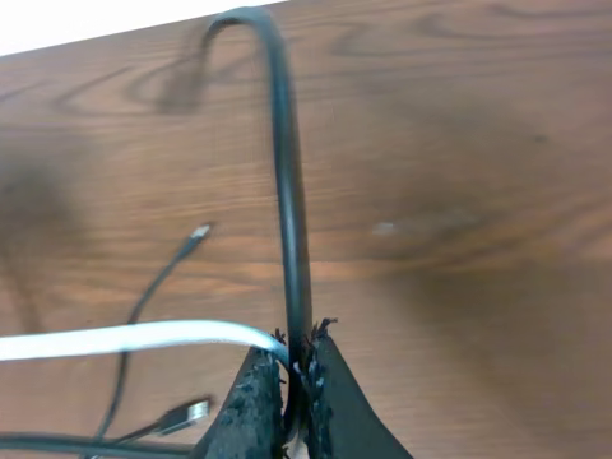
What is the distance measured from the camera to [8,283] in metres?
0.38

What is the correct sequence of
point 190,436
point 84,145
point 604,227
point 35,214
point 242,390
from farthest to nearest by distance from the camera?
point 84,145 > point 35,214 > point 604,227 > point 190,436 > point 242,390

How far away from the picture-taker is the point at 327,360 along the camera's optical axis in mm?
80

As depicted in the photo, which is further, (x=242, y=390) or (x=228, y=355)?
(x=228, y=355)

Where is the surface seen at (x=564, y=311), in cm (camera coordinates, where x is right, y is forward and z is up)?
(19.0, 31.2, -6.1)

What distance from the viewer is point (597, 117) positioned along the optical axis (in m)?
0.37

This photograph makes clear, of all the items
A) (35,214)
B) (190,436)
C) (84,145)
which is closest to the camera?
(190,436)

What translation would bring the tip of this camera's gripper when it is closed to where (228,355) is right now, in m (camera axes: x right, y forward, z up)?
(-0.058, 0.235, -0.067)

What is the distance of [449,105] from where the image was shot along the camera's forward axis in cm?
39.6

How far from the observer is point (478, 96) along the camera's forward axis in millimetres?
396

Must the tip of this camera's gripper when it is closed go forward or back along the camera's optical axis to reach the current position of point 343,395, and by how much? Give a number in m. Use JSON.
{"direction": "back", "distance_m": 0.026}

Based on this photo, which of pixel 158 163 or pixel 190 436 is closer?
pixel 190 436

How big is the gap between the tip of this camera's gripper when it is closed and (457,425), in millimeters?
247

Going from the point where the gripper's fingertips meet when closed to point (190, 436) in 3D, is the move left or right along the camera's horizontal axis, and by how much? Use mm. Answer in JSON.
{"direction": "left", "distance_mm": 83}

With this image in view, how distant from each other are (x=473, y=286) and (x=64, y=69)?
0.52m

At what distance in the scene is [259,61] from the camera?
45.1 cm

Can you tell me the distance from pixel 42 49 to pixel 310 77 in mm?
361

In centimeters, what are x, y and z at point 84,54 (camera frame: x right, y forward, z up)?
(-27.6, 49.7, 21.8)

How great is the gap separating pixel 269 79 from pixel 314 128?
0.268 ft

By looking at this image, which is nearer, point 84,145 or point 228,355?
point 228,355

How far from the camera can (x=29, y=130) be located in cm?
45.8

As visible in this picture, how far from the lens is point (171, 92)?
45.2cm

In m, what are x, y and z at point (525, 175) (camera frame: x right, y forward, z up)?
(0.186, 0.358, 0.046)

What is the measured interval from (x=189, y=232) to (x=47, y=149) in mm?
211

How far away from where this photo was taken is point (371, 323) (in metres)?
0.33

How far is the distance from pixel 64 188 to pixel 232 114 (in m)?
0.19

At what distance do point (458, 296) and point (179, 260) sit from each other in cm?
23.7
